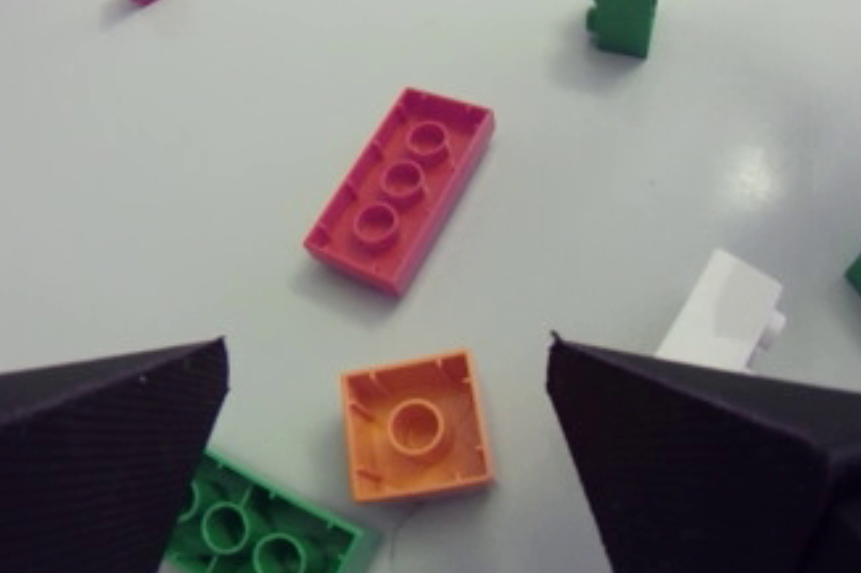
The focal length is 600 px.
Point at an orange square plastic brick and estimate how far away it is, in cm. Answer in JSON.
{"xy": [421, 455], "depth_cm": 12.4}
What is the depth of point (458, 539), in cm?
13.0
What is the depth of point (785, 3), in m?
0.190
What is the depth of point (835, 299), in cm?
13.2
